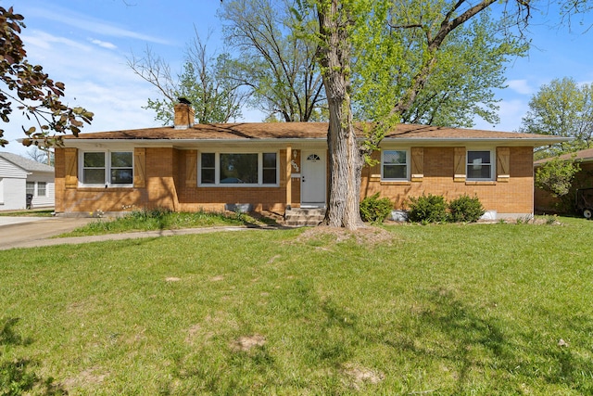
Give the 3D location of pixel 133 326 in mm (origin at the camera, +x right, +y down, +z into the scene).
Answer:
(-1733, 1373, 3500)

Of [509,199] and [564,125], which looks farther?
[564,125]

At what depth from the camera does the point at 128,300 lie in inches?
162

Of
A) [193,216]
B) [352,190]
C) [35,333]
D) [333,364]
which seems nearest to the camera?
[333,364]

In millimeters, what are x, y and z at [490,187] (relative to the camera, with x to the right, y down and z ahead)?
(7469, -392, 12633)

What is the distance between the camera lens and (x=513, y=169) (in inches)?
495

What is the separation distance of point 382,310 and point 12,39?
3.86 meters

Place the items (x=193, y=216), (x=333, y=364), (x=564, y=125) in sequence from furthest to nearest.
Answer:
(x=564, y=125)
(x=193, y=216)
(x=333, y=364)

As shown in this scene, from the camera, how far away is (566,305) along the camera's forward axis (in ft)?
12.8

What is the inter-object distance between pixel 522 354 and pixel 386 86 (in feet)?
21.9

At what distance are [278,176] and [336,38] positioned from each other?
6485 mm

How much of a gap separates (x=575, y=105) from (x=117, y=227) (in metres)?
40.2

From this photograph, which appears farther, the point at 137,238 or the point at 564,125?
the point at 564,125

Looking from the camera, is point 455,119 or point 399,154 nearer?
point 399,154

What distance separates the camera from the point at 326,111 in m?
25.3

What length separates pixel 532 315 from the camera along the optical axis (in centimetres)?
364

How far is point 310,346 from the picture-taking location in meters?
3.09

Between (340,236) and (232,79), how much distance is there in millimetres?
21609

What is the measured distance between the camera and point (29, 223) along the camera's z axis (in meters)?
11.8

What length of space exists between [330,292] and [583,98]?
39.6 m

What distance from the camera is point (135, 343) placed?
10.5ft

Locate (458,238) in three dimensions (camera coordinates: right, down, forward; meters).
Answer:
(3.90, 0.98, 7.93)

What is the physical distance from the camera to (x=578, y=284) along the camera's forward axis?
4.61 metres
